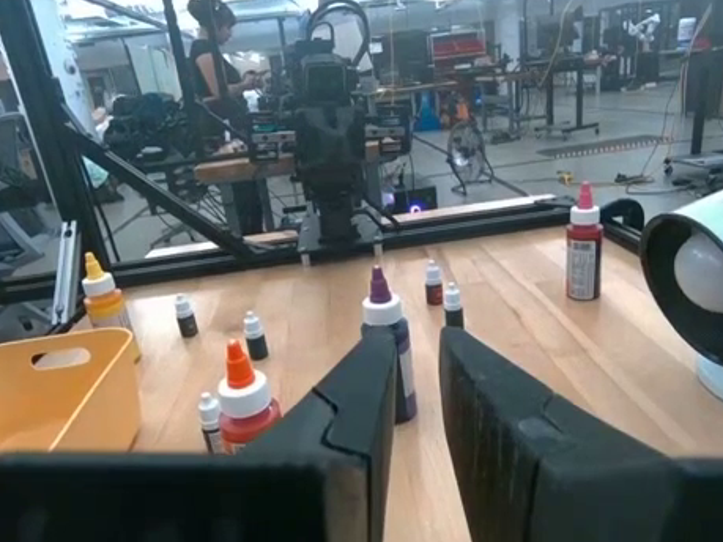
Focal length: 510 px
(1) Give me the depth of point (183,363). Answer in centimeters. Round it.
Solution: about 51cm
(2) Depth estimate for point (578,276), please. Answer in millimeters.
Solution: about 528mm
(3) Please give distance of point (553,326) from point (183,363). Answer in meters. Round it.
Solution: about 0.36m
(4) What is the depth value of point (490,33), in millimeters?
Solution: about 4030mm
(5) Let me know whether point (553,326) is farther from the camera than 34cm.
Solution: yes
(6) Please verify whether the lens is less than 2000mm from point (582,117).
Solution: no
